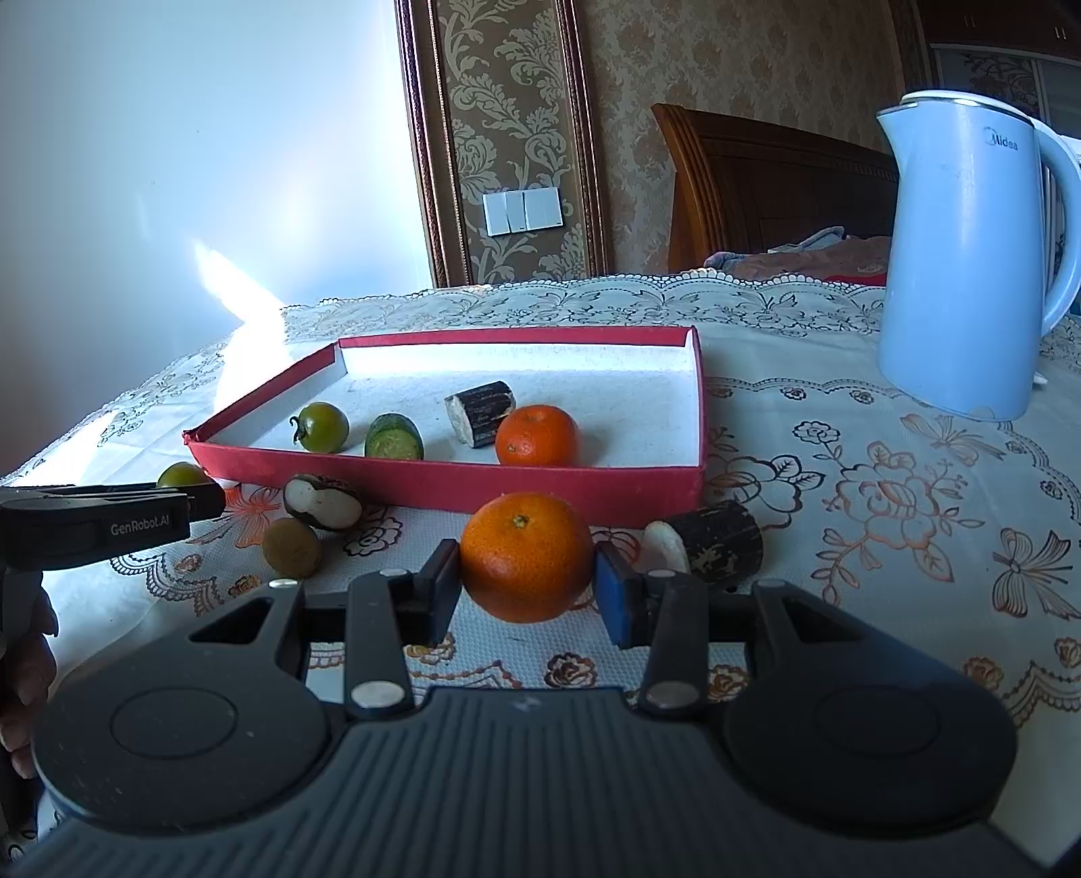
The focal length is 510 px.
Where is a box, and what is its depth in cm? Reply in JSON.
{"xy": [628, 385], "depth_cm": 34.6}
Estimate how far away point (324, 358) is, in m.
0.425
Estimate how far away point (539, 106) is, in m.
0.918
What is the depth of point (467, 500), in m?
0.234
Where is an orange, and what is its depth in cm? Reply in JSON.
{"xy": [527, 547], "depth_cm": 12.7}
